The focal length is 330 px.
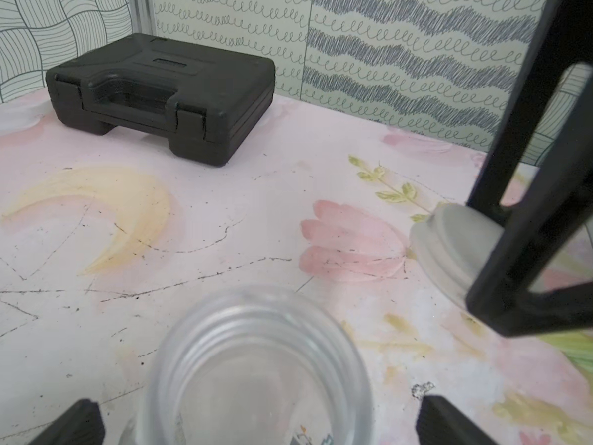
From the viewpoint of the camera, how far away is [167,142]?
40.0cm

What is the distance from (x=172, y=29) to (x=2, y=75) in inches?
12.25

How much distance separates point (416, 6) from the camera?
1.596 ft

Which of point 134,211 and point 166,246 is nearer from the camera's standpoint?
point 166,246

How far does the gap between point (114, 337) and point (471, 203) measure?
0.737 feet

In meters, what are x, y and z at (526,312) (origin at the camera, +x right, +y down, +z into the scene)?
(0.062, 0.023, 0.099)

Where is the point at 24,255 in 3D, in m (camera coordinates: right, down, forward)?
(-0.226, 0.026, 0.253)

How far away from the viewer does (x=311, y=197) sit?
0.360 meters

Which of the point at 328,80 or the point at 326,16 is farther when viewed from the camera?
the point at 328,80

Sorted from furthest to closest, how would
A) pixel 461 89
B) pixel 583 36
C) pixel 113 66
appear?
pixel 461 89
pixel 113 66
pixel 583 36

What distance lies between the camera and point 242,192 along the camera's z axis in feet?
1.154

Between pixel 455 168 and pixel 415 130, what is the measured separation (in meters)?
0.161

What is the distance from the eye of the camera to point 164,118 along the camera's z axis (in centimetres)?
35.7

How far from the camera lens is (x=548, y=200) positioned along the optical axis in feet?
0.255

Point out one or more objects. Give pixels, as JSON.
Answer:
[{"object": "shorter clear bottle", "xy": [252, 349]}]

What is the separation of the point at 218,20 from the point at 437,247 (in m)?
0.626

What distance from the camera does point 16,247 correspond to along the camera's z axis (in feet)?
0.848

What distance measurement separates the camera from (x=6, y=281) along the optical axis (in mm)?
234
